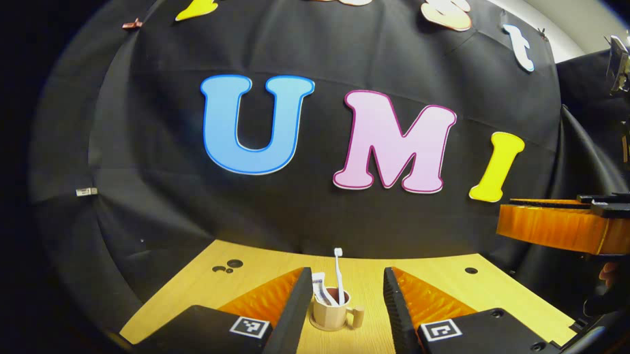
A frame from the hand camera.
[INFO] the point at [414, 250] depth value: 72.3 cm
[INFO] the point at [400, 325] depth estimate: 7.4 cm
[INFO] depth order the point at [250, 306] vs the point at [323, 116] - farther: The point at [323, 116]
